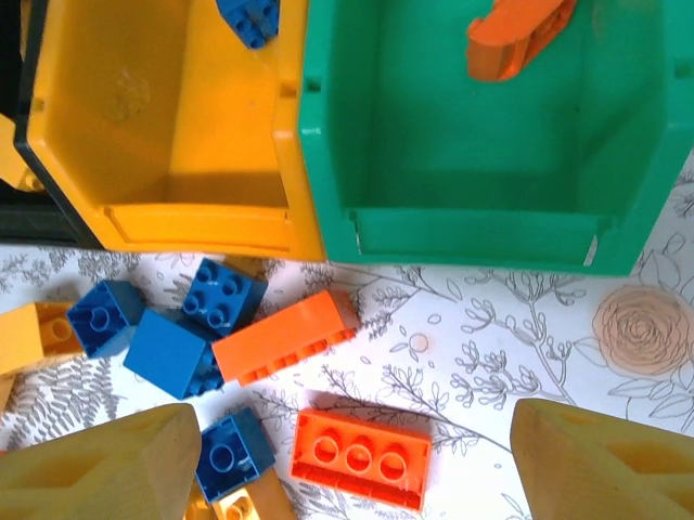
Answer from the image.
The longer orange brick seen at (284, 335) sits 0.190m from the camera.
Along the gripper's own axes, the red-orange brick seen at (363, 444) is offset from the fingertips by 0.006m right, 0.087m down and 0.070m forward.
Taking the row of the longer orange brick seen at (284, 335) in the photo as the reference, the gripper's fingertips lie below it.
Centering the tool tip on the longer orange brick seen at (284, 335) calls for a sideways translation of 0.030m left.
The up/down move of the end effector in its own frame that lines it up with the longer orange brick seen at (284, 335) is 0.039m down.
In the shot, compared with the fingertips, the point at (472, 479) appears lower.
